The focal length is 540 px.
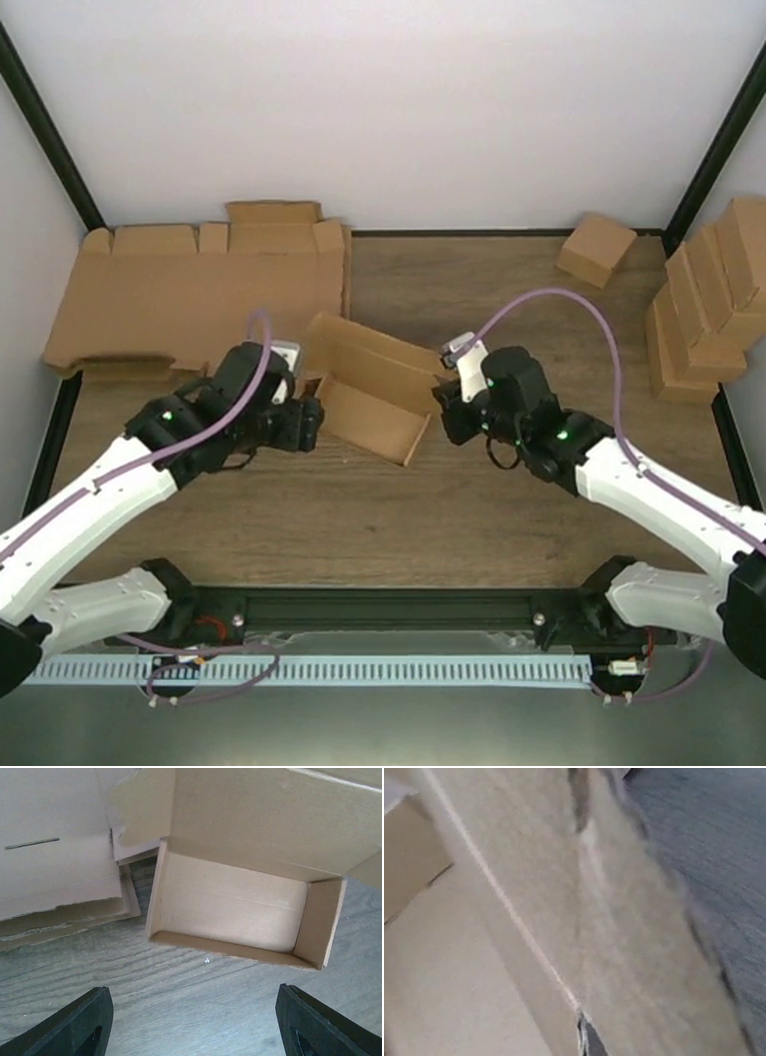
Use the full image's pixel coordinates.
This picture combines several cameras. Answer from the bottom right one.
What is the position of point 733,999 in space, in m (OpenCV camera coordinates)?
(0.078, 0.043, 0.265)

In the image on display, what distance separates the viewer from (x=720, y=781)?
0.350 m

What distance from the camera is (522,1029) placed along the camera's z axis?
24.0cm

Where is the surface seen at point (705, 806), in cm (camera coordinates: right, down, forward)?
(8.1, -6.5, 34.0)

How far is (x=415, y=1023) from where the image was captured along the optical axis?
25.2 cm

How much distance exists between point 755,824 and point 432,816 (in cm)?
19.0

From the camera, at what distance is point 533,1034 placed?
0.776ft

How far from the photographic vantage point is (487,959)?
0.262 m

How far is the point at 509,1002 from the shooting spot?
0.814 ft

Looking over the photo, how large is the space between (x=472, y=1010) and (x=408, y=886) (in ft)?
0.252

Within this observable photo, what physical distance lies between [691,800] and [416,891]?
0.177 m

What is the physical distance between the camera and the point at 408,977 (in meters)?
0.266

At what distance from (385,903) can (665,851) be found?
0.532ft

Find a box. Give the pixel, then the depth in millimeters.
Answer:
(459,1027), 246 millimeters

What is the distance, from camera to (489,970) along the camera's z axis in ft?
0.849
